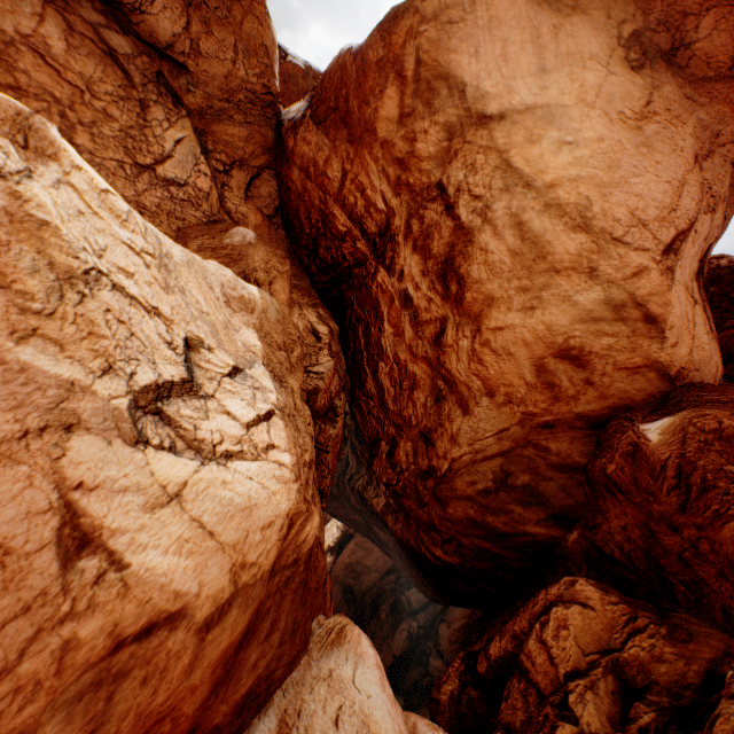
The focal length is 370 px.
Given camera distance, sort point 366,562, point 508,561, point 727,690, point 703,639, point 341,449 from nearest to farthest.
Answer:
point 727,690 → point 703,639 → point 508,561 → point 341,449 → point 366,562

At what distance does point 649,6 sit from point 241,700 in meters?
21.7

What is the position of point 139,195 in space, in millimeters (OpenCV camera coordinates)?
(-7812, -5884, 12594)

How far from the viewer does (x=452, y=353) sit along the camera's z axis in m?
12.9

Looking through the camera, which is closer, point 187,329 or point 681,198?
point 187,329

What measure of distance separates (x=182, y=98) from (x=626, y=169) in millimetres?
16247

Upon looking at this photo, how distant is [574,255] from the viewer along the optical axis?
10961 millimetres

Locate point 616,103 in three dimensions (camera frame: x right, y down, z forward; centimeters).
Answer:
(759, -801, 1117)

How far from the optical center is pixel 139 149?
1257 cm

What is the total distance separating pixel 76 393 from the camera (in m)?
4.23

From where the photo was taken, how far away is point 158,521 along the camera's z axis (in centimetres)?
467

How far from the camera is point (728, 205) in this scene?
1379 cm

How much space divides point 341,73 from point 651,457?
685 inches

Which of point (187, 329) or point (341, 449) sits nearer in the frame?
point (187, 329)

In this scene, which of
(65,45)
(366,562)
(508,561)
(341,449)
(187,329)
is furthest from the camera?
(366,562)

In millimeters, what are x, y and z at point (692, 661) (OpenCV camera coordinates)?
(7641, 6913, 8625)

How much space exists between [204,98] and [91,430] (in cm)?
1722

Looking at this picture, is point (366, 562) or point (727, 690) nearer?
point (727, 690)

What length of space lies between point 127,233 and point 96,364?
9.01 ft

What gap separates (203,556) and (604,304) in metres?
12.6

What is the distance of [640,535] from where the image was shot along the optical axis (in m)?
11.3

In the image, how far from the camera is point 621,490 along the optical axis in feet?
38.2

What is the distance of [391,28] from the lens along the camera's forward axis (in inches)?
456
